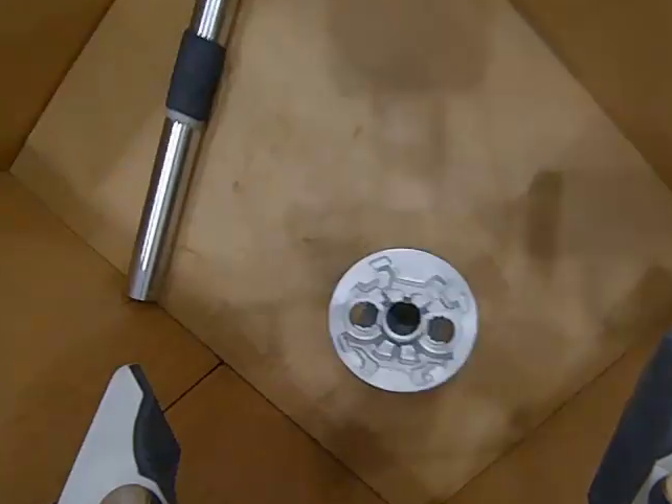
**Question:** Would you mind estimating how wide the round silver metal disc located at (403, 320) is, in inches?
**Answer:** About 2.9 in.

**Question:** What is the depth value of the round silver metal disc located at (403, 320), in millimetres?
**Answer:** About 251 mm.

